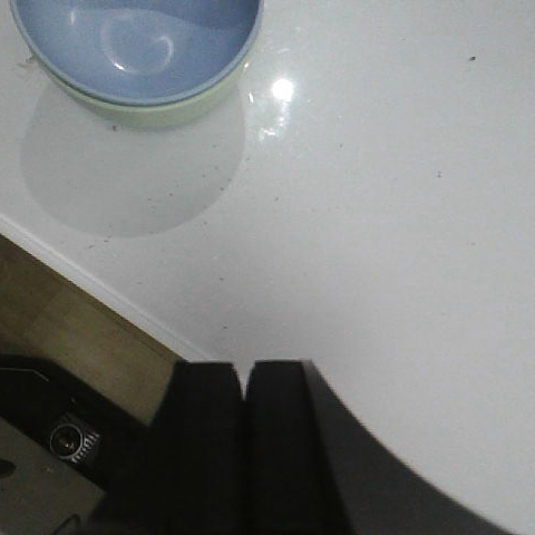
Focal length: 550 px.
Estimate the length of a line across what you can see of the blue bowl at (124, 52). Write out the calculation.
True size ≈ 11.1 cm
Edge pixels: (33, 52), (246, 52)
Apparent size = 246 − 33 = 213 px
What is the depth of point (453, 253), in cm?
33.6
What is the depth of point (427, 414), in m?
0.311
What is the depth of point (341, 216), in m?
0.341
